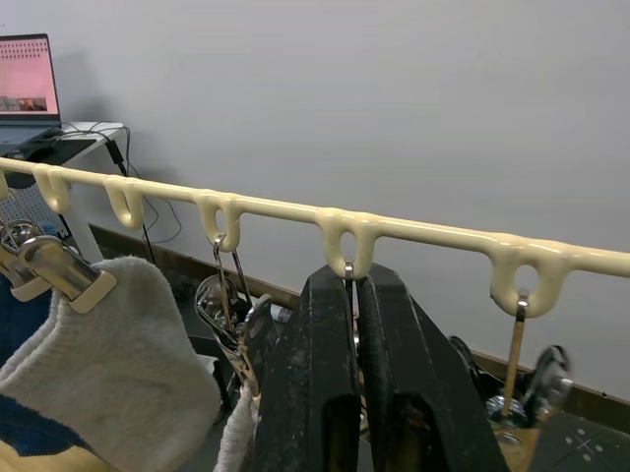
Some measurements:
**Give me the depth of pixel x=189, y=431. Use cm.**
22.9

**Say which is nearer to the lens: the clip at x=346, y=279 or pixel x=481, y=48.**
clip at x=346, y=279

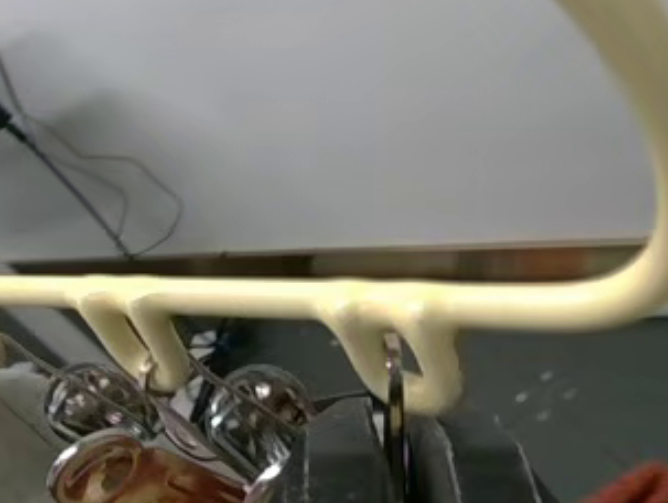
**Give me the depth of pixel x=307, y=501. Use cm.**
7.3

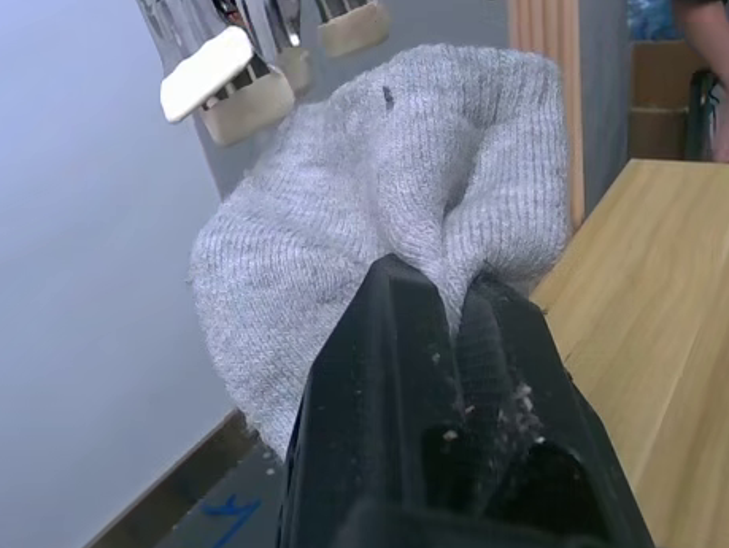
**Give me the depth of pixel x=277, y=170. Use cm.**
12.2

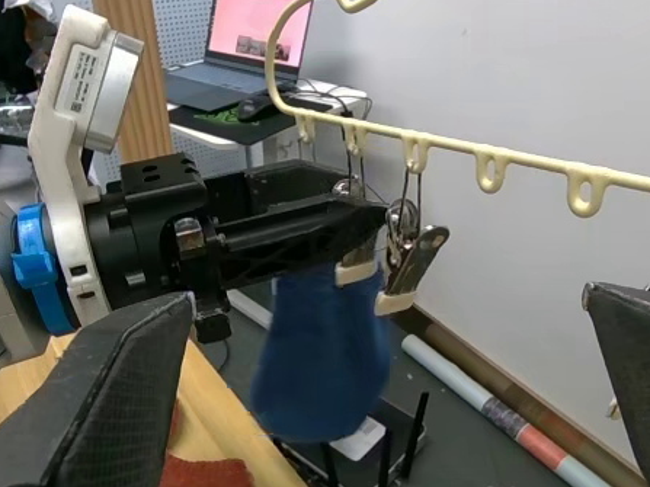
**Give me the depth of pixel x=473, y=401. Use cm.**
129.6

